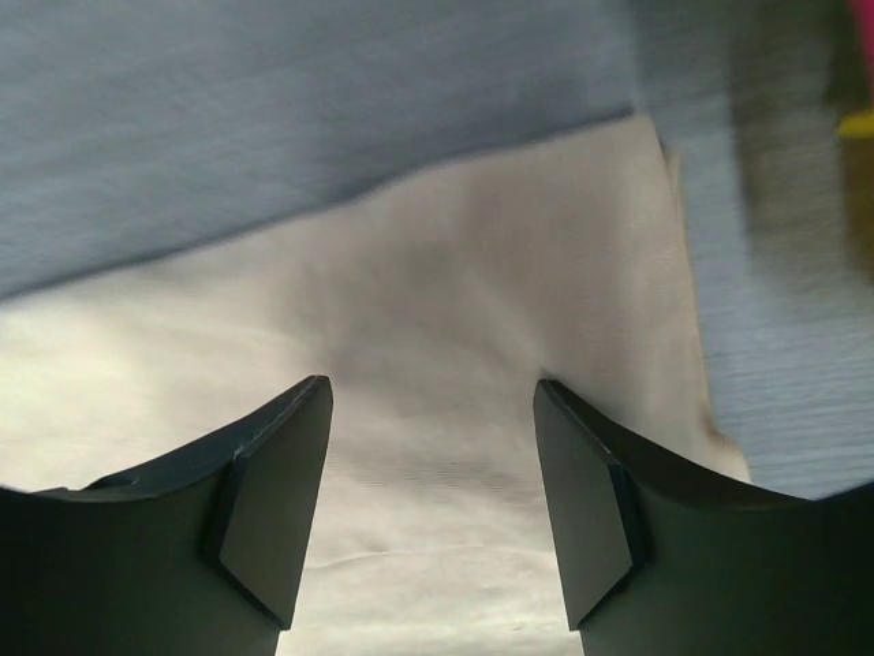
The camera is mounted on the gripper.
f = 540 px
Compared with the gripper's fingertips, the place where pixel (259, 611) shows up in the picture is lower.
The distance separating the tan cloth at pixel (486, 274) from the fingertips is 36 mm.
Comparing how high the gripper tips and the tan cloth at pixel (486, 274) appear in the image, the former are lower.
